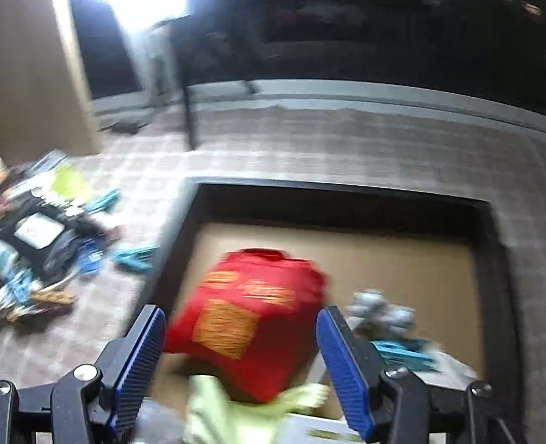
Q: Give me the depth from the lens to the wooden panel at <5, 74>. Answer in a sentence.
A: The wooden panel at <5, 74> appears at a camera distance of 36 cm.
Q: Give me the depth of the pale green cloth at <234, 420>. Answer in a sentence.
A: The pale green cloth at <234, 420> appears at a camera distance of 19 cm.
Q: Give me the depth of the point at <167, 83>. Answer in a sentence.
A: The point at <167, 83> appears at a camera distance of 49 cm.
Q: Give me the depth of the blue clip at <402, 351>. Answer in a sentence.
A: The blue clip at <402, 351> appears at a camera distance of 20 cm.
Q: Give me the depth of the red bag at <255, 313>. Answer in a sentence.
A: The red bag at <255, 313> appears at a camera distance of 22 cm.
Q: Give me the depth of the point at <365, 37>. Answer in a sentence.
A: The point at <365, 37> appears at a camera distance of 42 cm.
